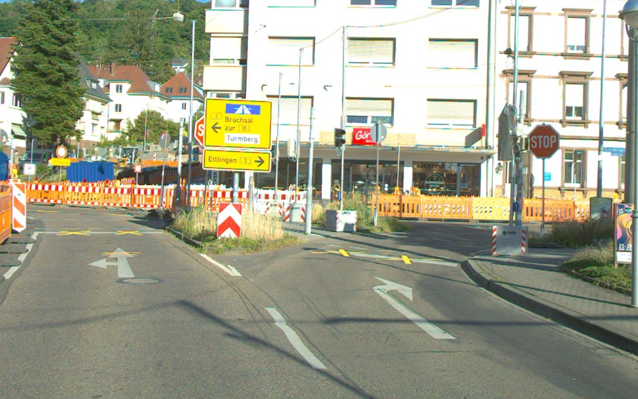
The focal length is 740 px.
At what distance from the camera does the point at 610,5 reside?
38238mm

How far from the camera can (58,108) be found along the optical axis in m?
79.3

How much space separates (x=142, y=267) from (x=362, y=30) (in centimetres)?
2770

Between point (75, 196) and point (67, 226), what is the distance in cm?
1443

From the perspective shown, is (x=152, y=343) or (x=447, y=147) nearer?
(x=152, y=343)

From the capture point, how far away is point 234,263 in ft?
46.9

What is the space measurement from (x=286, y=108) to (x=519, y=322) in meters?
31.1

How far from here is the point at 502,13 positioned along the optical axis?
124 feet

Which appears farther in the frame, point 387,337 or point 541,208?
point 541,208

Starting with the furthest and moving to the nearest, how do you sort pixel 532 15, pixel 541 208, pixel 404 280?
pixel 532 15 > pixel 541 208 > pixel 404 280

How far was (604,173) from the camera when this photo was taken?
38.3 meters

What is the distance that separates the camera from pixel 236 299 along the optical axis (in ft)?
32.1

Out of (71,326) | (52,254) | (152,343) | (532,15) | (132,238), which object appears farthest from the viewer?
(532,15)

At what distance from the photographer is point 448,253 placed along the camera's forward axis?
57.3 ft

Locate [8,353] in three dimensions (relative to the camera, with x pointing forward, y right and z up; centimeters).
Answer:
(681, -284, -134)

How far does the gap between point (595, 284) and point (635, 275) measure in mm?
585

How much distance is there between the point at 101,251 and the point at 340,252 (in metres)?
5.25

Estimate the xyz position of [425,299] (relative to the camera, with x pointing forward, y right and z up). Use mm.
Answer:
(10444, 1487, -1330)

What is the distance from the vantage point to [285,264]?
14127 millimetres

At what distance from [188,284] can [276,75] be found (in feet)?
94.4

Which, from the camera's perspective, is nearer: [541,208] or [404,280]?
[404,280]

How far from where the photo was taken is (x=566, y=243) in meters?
19.7

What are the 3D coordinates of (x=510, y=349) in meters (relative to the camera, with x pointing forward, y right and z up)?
(7.55, 1.93, -1.43)
